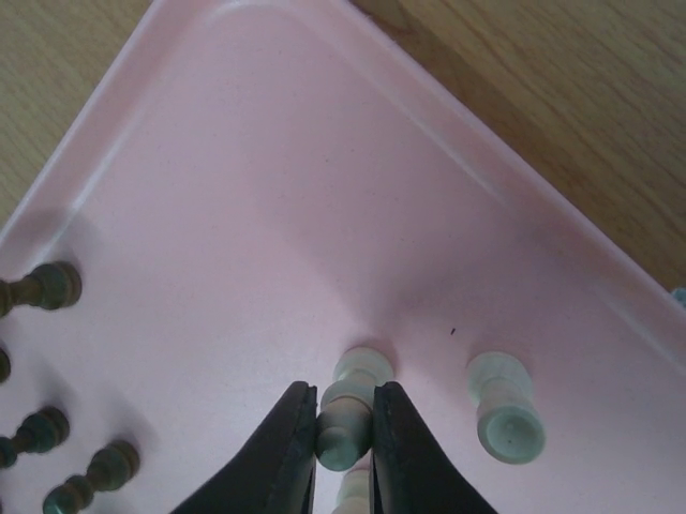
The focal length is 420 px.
If you measured straight from the spot at x=497, y=136 to the spot at x=628, y=317 with a ruler, what would you get?
=> 5.6 centimetres.
If you measured straight from the spot at x=59, y=327 to the spot at x=163, y=28 with a ruler, what would you get?
=> 10.9 centimetres.
If you measured straight from the spot at x=166, y=123 to the spot at x=639, y=127 with a ruler, what would you get?
=> 13.2 centimetres.
Do you think the spot at x=163, y=28 or the spot at x=59, y=327 is closer to the camera?
=> The spot at x=163, y=28.
Work out how far the spot at x=127, y=207 is from the camera's viewpoint.
=> 13.9 centimetres.
